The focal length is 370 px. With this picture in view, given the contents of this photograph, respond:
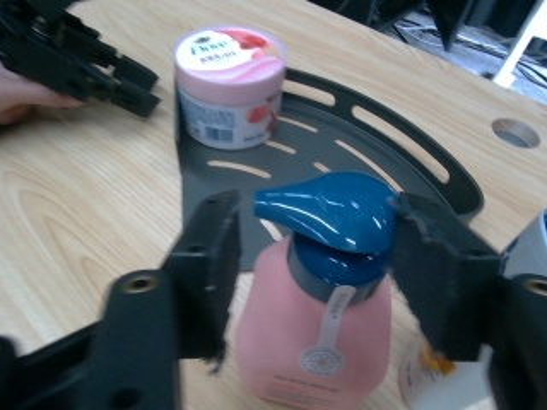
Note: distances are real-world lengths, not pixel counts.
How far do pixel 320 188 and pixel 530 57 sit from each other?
7.201ft

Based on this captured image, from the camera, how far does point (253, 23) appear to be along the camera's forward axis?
1.664 feet

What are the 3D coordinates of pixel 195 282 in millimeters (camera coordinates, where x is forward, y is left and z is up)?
(74, 15, -15)

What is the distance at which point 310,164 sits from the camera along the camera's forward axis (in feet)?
1.103

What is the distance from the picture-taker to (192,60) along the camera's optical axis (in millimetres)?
301

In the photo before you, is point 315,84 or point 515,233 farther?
point 315,84

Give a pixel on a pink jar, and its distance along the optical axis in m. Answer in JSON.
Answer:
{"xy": [229, 84], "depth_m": 0.285}

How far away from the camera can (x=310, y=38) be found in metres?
0.490

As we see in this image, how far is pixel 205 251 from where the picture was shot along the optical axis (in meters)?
0.074

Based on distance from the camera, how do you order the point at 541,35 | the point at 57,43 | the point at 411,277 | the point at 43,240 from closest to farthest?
the point at 411,277 → the point at 43,240 → the point at 57,43 → the point at 541,35

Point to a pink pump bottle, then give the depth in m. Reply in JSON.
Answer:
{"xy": [311, 340], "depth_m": 0.139}

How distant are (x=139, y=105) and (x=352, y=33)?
328mm

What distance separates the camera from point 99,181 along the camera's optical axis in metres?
0.308

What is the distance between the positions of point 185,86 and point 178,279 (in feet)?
0.851

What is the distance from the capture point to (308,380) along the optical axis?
0.147m

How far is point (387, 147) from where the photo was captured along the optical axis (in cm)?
35.6

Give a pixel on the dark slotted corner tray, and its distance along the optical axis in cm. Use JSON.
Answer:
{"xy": [363, 146], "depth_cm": 35.7}

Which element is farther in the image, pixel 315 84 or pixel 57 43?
pixel 315 84

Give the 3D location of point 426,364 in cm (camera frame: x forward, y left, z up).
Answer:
(18.8, -7.8, -8.2)

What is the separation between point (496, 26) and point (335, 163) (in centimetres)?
205.9
